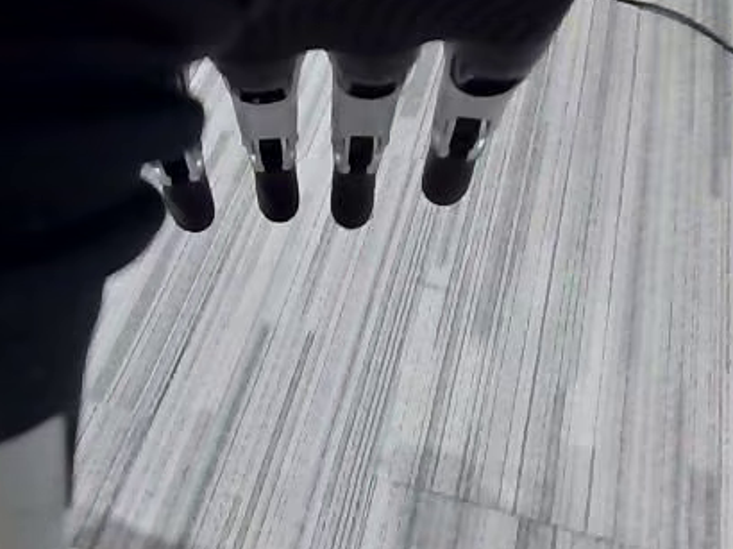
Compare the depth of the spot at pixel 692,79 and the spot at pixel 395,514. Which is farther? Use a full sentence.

Of the spot at pixel 692,79 and the spot at pixel 395,514, the one farther from the camera is the spot at pixel 692,79.

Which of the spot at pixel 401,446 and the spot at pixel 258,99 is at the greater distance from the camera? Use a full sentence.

Of the spot at pixel 401,446 and the spot at pixel 258,99, the more remote from the camera is the spot at pixel 401,446.

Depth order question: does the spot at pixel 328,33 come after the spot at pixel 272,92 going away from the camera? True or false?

False

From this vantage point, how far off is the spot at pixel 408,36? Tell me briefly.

The spot at pixel 408,36 sits 96 millimeters from the camera.

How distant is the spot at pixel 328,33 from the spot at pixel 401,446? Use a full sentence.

The distance separating the spot at pixel 401,446 and the spot at pixel 328,33 is roughly 572 millimeters.

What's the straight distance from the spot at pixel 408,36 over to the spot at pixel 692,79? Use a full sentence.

The distance from the spot at pixel 408,36 to the spot at pixel 692,79 is 839 millimeters.

